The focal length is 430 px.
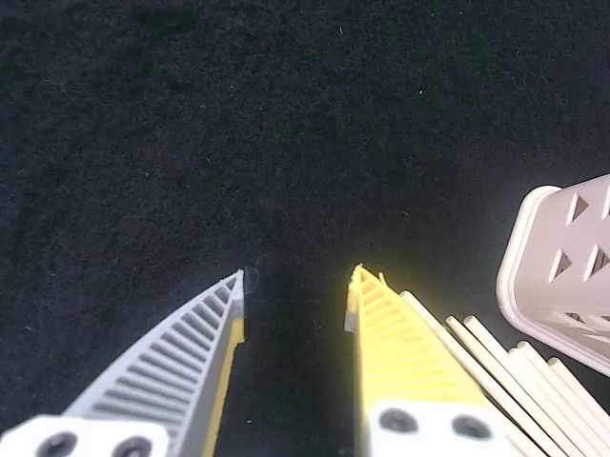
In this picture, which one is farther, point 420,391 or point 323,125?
point 323,125

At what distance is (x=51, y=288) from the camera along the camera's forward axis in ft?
0.49

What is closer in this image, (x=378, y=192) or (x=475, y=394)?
(x=475, y=394)

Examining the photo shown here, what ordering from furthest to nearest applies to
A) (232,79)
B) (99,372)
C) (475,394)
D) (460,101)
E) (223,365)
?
(460,101), (232,79), (99,372), (223,365), (475,394)

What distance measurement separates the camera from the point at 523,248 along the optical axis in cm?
19.3

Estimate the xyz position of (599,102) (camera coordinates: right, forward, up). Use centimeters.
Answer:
(16.1, 22.8, 6.4)

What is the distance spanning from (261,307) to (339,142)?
77 mm

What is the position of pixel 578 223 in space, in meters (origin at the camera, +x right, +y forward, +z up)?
(0.112, 0.172, 0.000)

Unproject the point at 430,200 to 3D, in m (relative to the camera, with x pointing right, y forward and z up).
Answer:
(0.061, 0.193, 0.010)

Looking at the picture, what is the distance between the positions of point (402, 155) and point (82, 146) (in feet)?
0.43

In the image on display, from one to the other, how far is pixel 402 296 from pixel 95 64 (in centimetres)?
15.2

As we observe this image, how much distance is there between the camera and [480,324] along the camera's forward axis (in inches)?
7.36

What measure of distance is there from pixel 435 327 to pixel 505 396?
40 millimetres

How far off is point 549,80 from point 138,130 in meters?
0.20

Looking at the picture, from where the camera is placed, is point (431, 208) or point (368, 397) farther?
point (431, 208)

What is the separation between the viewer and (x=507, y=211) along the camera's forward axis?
0.20 meters

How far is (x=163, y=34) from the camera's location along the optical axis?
0.567ft

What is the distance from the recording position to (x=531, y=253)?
7.33 inches

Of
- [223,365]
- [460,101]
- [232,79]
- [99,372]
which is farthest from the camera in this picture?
[460,101]

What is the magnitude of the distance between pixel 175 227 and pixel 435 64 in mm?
141

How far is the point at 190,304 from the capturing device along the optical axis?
115mm

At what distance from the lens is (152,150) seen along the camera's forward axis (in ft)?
0.54

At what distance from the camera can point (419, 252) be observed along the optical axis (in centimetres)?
18.8
